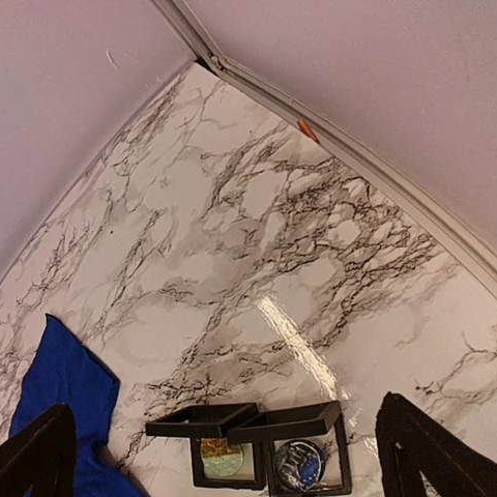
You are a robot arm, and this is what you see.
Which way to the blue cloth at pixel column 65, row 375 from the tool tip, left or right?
left

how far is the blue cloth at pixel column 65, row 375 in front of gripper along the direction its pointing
approximately 23.1 cm

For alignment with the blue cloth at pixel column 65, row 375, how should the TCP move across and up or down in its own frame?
left 19.7 cm, then down 23.7 cm

